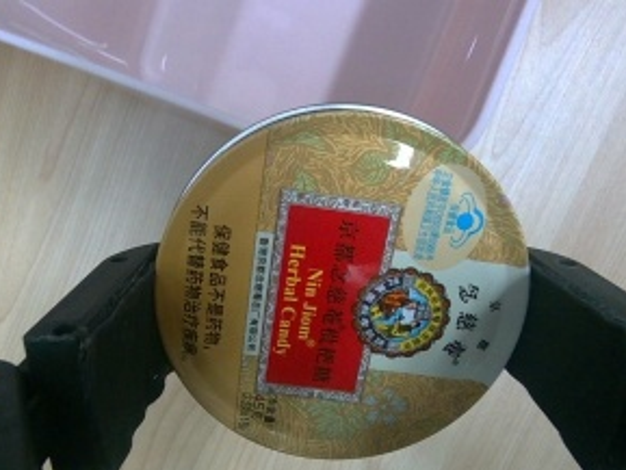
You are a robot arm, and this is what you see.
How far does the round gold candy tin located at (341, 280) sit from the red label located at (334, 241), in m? Around 0.007 m
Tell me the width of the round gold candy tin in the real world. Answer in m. Around 0.069 m
